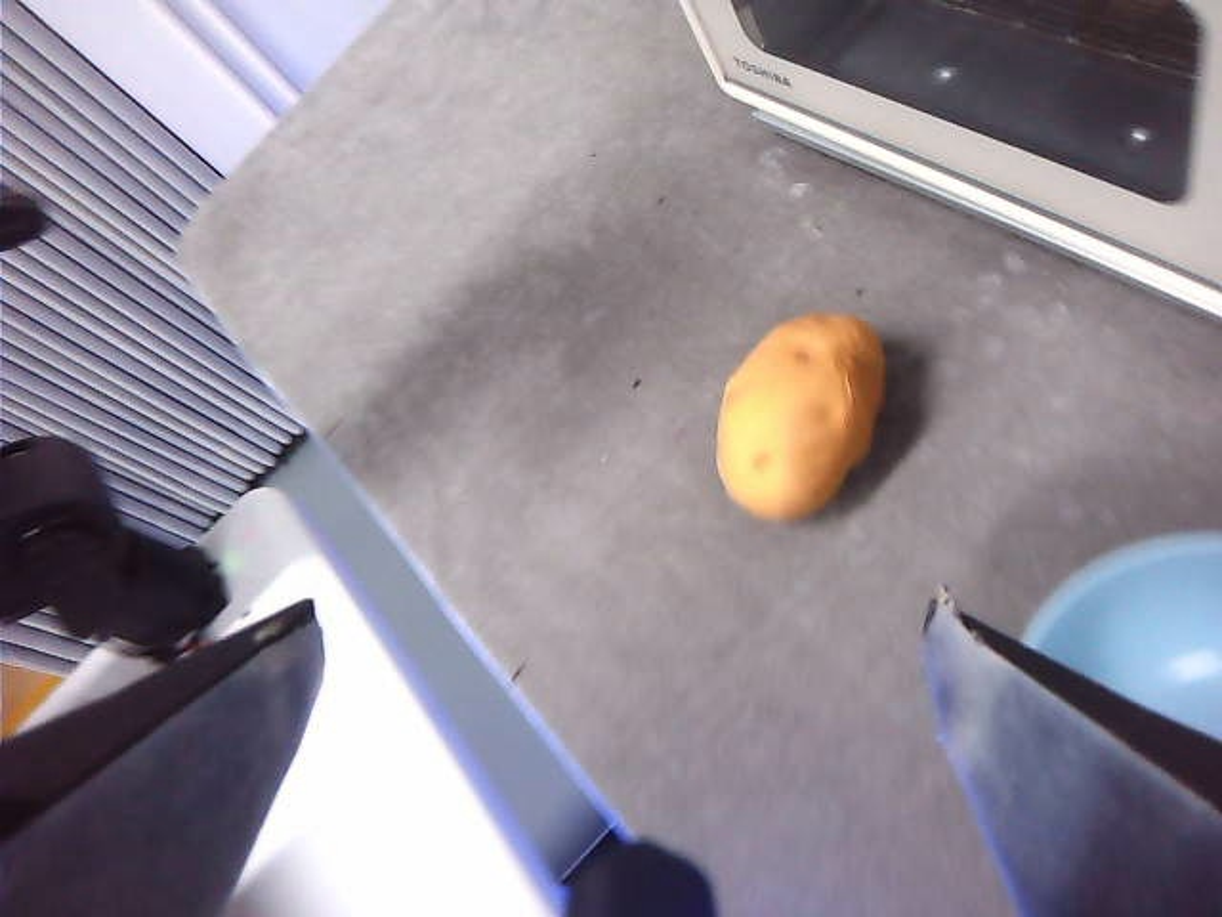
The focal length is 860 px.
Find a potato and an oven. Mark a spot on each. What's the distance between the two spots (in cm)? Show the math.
Potato: pixel (802, 413), depth ~ 35.1 cm
Oven: pixel (995, 77), depth ~ 32.1 cm
Offset across the image ~ 13.9 cm
Depth offset = 35.1 - 32.1 = 3.0 cm
Straight-line distance = sqrt(offset across the image**2 + depth offset**2) = sqrt(13.9**2 + 3.0**2) = 14.2 cm
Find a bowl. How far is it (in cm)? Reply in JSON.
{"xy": [1148, 621], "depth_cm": 29.2}
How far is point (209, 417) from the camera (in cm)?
154.5
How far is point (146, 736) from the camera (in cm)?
8.8
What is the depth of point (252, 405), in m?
1.594
